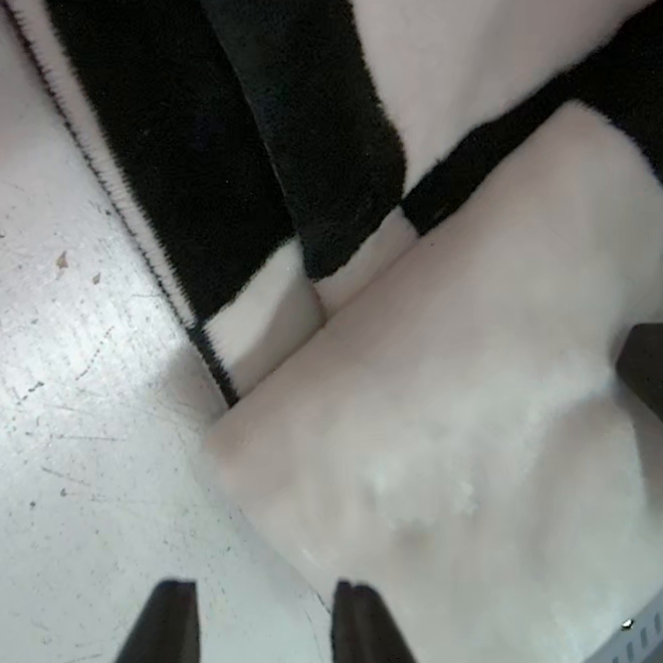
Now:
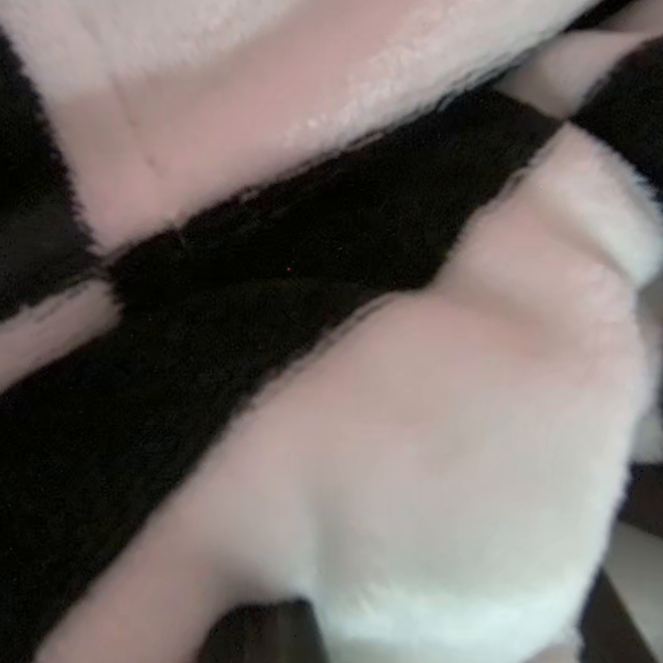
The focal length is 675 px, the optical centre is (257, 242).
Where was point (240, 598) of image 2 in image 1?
moved
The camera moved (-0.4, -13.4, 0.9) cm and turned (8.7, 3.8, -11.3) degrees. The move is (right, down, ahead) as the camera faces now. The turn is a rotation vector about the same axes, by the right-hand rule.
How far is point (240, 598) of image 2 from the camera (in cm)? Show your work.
In image 1: it moved, so can't triangulate
Depth by eye: about 8.3 cm
